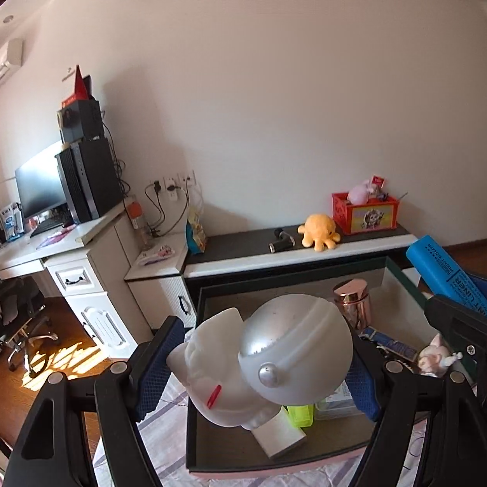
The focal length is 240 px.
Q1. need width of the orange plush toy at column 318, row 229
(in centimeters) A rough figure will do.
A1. Approximately 17 cm

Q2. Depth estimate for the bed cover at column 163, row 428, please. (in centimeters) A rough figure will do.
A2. Approximately 20 cm

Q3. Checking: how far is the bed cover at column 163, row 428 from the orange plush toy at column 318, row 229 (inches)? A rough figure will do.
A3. Approximately 39 in

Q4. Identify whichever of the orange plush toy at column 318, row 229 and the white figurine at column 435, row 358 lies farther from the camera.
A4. The orange plush toy

